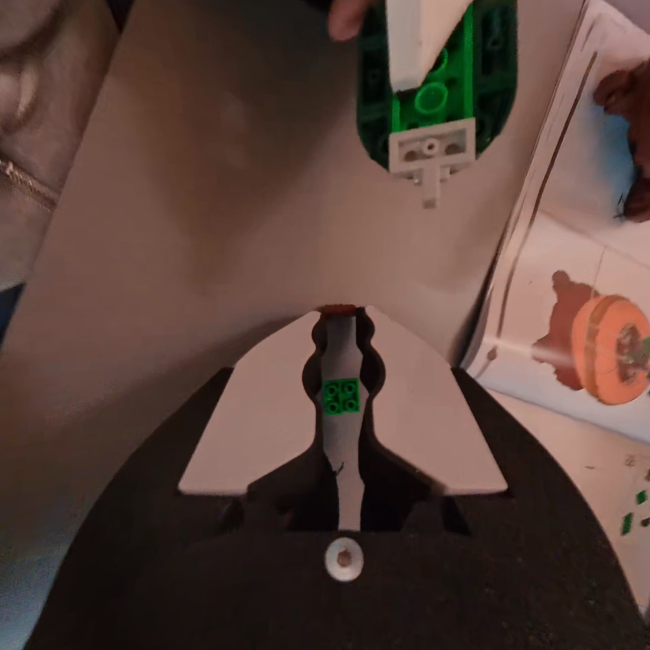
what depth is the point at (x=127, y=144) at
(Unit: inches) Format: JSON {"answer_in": 5.4}
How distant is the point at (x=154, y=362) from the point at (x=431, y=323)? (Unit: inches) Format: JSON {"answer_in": 5.0}
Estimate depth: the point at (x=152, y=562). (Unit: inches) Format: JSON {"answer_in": 2.1}
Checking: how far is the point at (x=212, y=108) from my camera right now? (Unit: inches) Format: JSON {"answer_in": 5.5}
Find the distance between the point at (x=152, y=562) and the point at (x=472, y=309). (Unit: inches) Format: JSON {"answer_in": 6.1}
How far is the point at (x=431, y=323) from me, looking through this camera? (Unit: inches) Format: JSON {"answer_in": 6.1}
